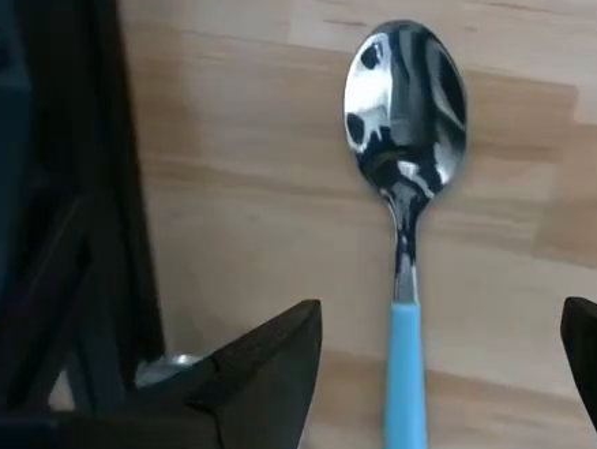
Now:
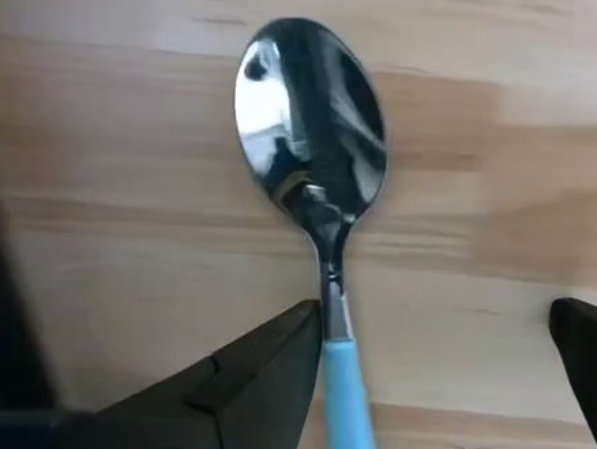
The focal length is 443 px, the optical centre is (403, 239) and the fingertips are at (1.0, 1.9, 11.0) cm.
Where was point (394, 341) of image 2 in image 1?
[455, 312]
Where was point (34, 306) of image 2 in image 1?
[156, 254]
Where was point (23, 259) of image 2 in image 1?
[153, 213]
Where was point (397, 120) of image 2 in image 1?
[482, 113]
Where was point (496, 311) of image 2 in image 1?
[553, 293]
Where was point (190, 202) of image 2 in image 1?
[297, 173]
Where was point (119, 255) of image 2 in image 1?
[231, 216]
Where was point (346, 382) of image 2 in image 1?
[407, 346]
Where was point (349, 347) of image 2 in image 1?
[414, 310]
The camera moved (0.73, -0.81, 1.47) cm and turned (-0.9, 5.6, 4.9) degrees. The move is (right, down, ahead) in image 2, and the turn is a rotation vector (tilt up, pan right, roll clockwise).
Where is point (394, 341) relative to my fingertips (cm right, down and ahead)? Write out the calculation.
In image 1: (455, 312)
Lens distortion: small
Without the rotation = (455, 312) rotated by (0.9, -5.6, -4.9) degrees = (417, 302)
Shift in y = 302 - 341 = -39 px
Pixels from centre = 302 - 239 = 63 px
Depth = (focal length * move down - pixels from centre * move ahead) / shift = (443 * (-0.81) - 63 * 1.47) / (-39) = (-358.83 - 92.61) / (-39) = -451.44 / (-39) = 11.6 cm
Right of the camera = (x - centre x) * depth / focal length = (394 - 403) * 11.6 / 443 = -0.2 cm
Down from the camera = (y - centre y) * depth / focal length = (341 - 239) * 11.6 / 443 = 2.7 cm
From the fingertips = (right, down, depth) - fingertips = (-0.2, 2.7, 11.6) - (1.0, 1.9, 11.0) = (-1.2, 0.8, 0.6) cm
Would the fingertips close on that exact spot? yes
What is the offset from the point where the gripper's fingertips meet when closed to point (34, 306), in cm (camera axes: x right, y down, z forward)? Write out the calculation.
In image 1: (156, 254)
Lens distortion: small
Without the rotation = (156, 254) rotated by (0.9, -5.6, -4.9) degrees = (98, 272)
Shift in x = 98 - 34 = 64 px
Pixels from centre = 98 - 403 = -305 px
Depth = (focal length * move right - pixels from centre * move ahead) / shift = (443 * 0.73 - (-305) * 1.47) / 64 = (323.39 - (-448.35)) / 64 = 771.74 / 64 = 12.1 cm
Right of the camera = (x - centre x) * depth / focal length = (34 - 403) * 12.1 / 443 = -10.1 cm
Down from the camera = (y - centre y) * depth / focal length = (306 - 239) * 12.1 / 443 = 1.8 cm
From the fingertips = (right, down, depth) - fingertips = (-10.1, 1.8, 12.1) - (1.0, 1.9, 11.0) = (-11.1, -0.1, 1.1) cm
Would the fingertips close on that exact spot? no
